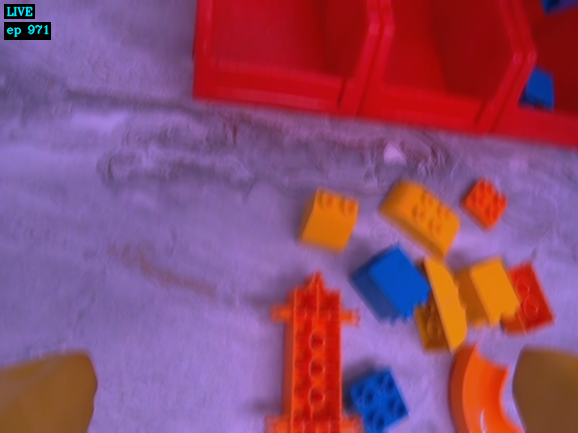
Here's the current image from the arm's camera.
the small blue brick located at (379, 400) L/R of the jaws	right
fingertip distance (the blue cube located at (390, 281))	19.4 centimeters
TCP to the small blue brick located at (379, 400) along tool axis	11.8 centimeters
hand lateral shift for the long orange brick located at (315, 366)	0.9 centimeters to the right
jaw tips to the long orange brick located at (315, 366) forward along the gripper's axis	12.5 centimeters
